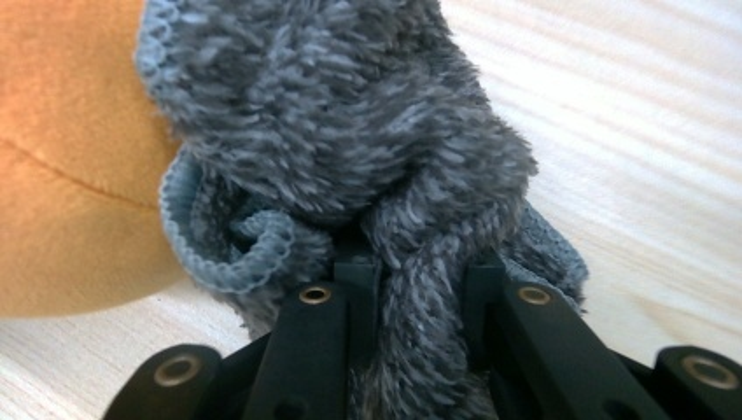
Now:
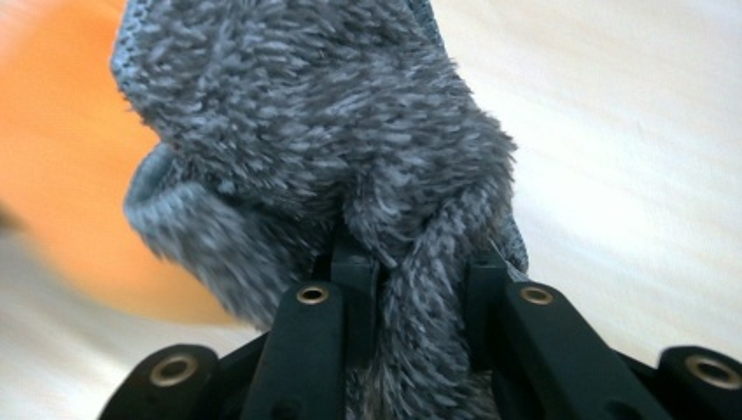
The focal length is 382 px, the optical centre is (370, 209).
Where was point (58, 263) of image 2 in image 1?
out of view
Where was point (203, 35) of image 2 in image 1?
moved
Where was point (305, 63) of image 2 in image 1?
moved
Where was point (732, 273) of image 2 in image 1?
out of view
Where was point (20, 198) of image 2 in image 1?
out of view
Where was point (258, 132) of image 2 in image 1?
moved
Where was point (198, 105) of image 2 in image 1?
moved
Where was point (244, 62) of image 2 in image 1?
moved
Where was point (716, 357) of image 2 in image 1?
on the gripper
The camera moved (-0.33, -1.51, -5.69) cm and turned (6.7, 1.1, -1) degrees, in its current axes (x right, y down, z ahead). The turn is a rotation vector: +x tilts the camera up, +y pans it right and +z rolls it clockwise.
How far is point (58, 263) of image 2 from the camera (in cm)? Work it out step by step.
In image 1: out of view, so can't triangulate
Estimated depth ≈ 18.3 cm
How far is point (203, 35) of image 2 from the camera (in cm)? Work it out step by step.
In image 1: it moved, so can't triangulate
Estimated depth ≈ 7.1 cm
